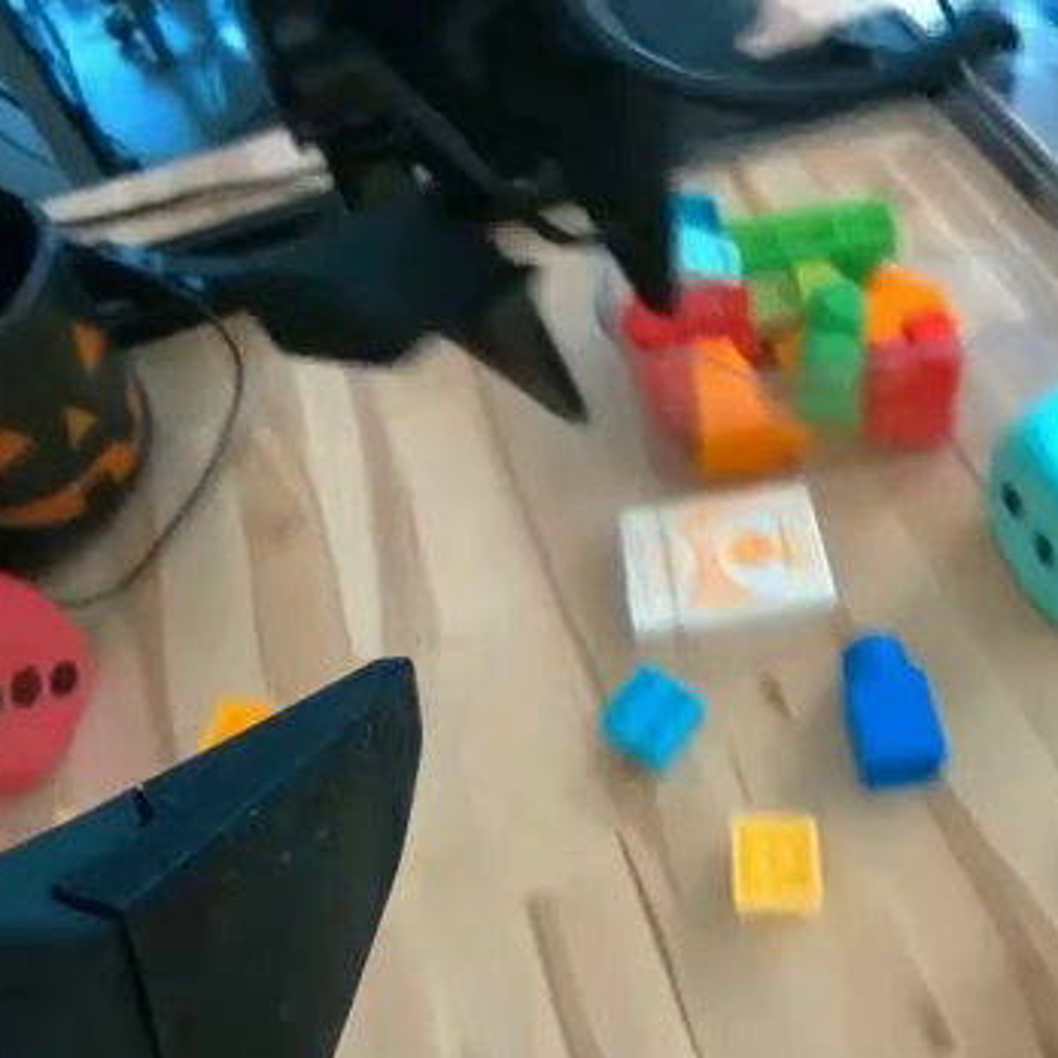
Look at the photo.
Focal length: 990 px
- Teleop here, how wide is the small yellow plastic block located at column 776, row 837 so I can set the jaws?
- Looks like 0.03 meters.
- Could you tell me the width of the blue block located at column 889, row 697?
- Around 0.03 meters across.
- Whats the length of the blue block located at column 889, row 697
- around 0.06 meters
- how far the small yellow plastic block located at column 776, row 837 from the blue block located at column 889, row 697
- Around 0.07 meters, point to point.
